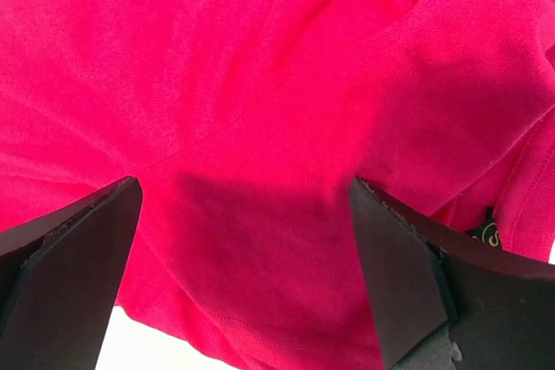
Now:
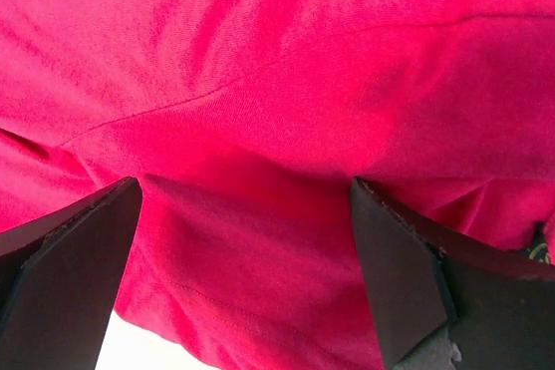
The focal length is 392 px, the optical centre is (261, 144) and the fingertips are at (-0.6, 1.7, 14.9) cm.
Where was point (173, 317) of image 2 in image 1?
[178, 315]
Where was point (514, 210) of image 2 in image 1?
[470, 198]
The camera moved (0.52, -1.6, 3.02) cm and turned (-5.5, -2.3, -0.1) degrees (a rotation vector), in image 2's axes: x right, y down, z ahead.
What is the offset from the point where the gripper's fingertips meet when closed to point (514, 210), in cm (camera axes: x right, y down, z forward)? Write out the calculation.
In image 1: (470, 198)
Lens distortion: small
With the camera's turn undone = (470, 198) rotated by (5.5, 2.3, 0.1) degrees = (489, 161)
Shift in y = 161 - 210 = -49 px
Pixels from centre = 161 - 144 = 17 px
Depth = (focal length * move down - pixels from centre * move ahead) / shift = (392 * (-1.6) - 17 * 3.02) / (-49) = (-627.2 - 51.34) / (-49) = -678.54 / (-49) = 13.8 cm
Right of the camera = (x - centre x) * depth / focal length = (514 - 261) * 13.8 / 392 = 8.9 cm
Down from the camera = (y - centre y) * depth / focal length = (210 - 144) * 13.8 / 392 = 2.3 cm
Offset = (right, down, depth) - fingertips = (8.9, 2.3, 13.8) - (-0.6, 1.7, 14.9) = (9.5, 0.6, -1.1) cm
Would the fingertips close on that exact spot? no
